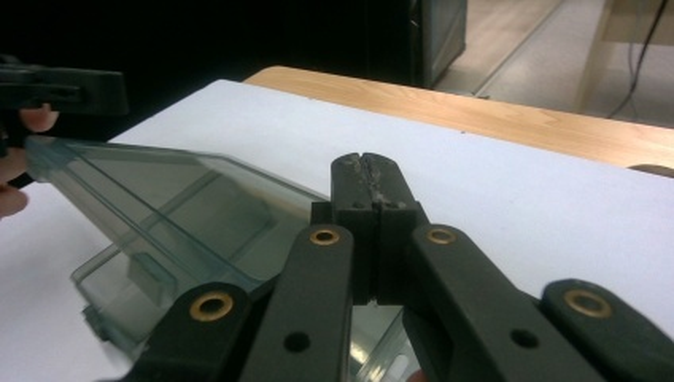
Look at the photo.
Please tell me the depth of pixel (608, 272) as seen from the camera. I need it in millimetres.
203 millimeters
Please tell me the depth of pixel (166, 69) as seen from the camera. I need it in millimetres.
788 millimeters
Please tell me the depth of pixel (53, 328) as seen from the camera. I need it in millimetres.
249 millimeters
Please tell me the depth of pixel (62, 74) as seen from the camera. I need it in millimetres.
193 millimeters
Please tell me the depth of pixel (511, 140) as seen from the camera. I need it in millimetres.
343 millimeters
Please tell me the depth of pixel (449, 66) as seen from the camera. I need it in millimetres.
1820 millimeters
Guess how far pixel (625, 282) is from the lens. I need it in millimetres.
197 millimeters
